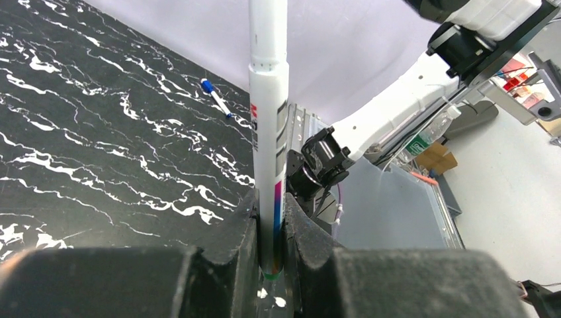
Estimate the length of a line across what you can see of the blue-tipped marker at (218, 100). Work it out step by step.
Actual size ≈ 10.9 cm
Edges: (201, 79), (231, 116)
Size in the image = √((231 - 201)² + (116 - 79)²) = 48 px
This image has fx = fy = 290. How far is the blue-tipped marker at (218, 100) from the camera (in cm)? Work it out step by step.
Distance = focal length · actual size / size in the image = 290 · 10.9 / 48 = 65.9 cm
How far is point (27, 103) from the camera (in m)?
0.403
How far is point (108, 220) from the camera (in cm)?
36.5
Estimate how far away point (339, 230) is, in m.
0.575
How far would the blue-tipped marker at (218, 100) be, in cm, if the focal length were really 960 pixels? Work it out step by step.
Distance = focal length · actual size / size in the image = 960 · 10.9 / 48 = 218.0 cm
